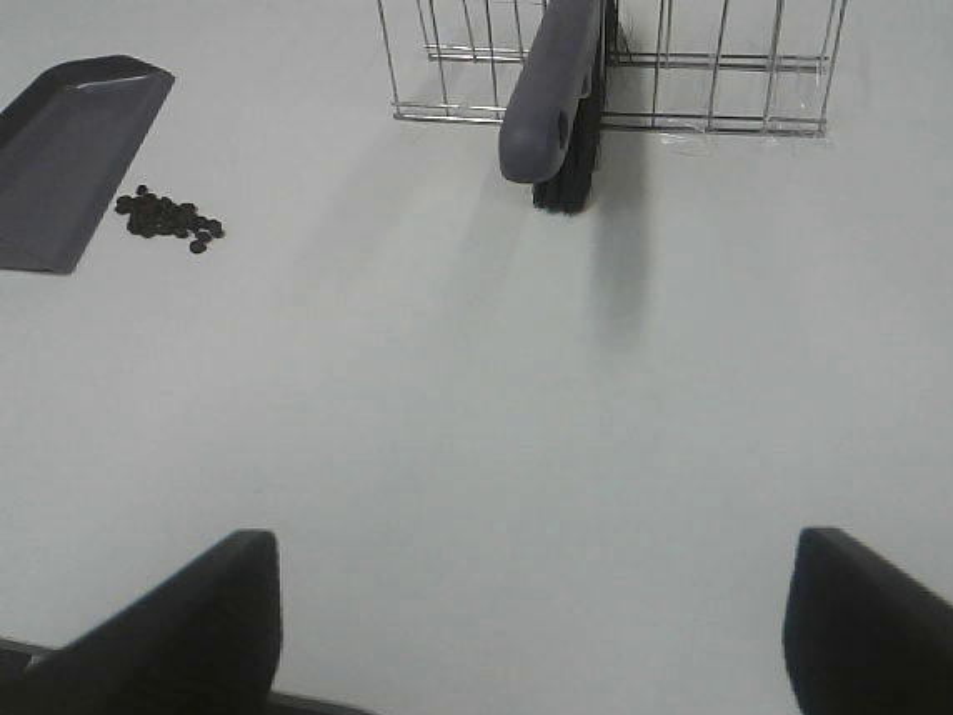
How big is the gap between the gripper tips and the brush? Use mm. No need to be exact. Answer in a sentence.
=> It's 288 mm.
